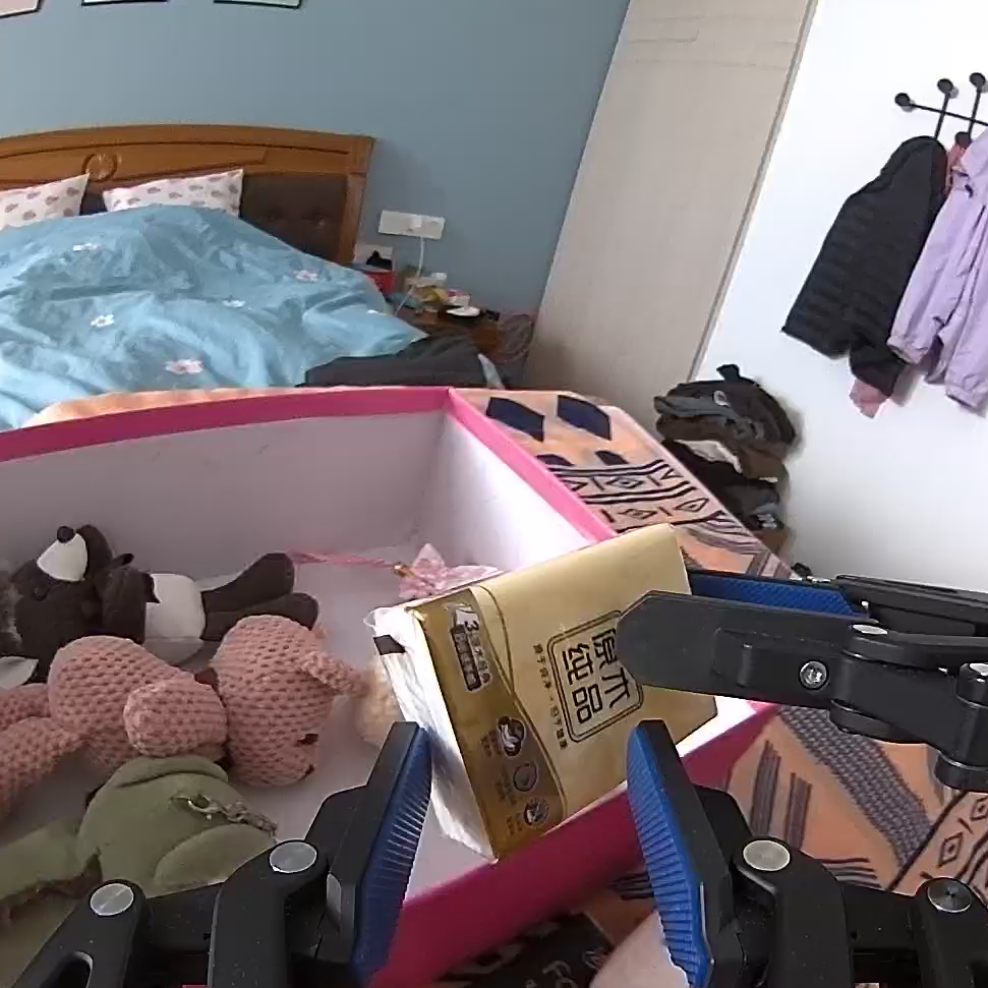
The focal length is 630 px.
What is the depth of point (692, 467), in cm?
159.0
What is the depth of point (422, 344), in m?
0.837
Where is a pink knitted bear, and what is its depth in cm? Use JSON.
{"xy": [174, 707], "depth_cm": 16.8}
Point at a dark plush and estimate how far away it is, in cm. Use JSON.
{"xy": [123, 585], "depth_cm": 20.5}
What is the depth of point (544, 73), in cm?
173.6
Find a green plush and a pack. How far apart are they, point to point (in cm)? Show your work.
Green plush: pixel (123, 839), depth ≈ 13.9 cm
Pack: pixel (550, 682), depth ≈ 12.1 cm
Offset across the image ≈ 13.1 cm
Depth offset = 13.9 − 12.1 = 1.8 cm
Total distance = √(offset across the image² + depth offset²) = √(13.1² + 1.8²) = 13.2 cm
